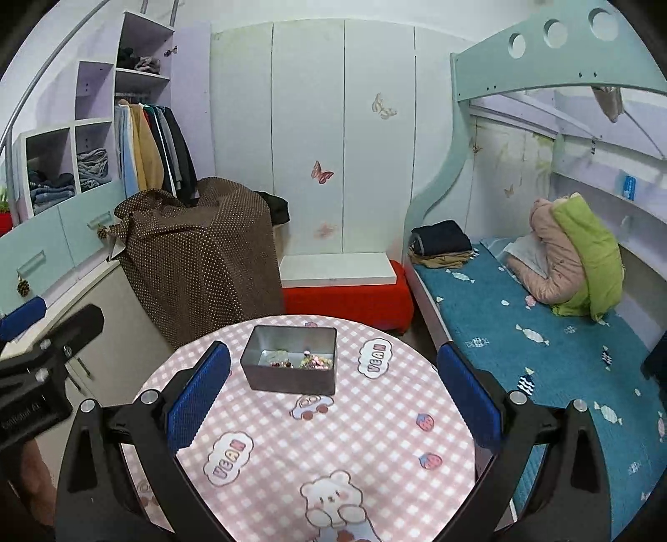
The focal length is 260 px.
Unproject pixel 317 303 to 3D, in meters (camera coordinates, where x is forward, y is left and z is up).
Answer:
(1.320, 0.084, -0.165)

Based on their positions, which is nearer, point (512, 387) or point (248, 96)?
point (512, 387)

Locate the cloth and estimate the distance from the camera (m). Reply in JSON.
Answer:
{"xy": [354, 438], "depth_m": 0.303}

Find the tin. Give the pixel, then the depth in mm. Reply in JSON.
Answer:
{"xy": [288, 380], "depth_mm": 353}

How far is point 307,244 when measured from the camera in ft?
5.088

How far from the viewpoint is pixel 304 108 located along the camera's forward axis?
1.175 meters

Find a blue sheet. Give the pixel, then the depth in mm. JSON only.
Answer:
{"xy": [542, 346], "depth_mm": 725}

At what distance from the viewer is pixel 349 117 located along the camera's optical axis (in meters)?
1.202

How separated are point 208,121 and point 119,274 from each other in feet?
3.091

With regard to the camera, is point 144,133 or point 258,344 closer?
point 258,344

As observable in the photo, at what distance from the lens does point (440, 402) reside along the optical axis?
0.341 metres

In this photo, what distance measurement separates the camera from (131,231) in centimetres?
74.3

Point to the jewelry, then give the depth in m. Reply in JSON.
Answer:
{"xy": [316, 362], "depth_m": 0.424}

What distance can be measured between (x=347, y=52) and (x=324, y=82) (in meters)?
0.234

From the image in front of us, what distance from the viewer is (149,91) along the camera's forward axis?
93.8 cm

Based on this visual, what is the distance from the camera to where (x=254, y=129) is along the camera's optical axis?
3.992 ft

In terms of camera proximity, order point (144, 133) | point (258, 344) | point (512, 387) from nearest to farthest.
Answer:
1. point (258, 344)
2. point (512, 387)
3. point (144, 133)

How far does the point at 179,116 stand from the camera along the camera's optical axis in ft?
3.492

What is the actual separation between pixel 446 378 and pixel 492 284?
4.176 ft

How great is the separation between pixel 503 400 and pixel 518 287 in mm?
1365

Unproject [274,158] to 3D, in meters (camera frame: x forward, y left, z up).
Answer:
(1.304, 0.328, 0.625)
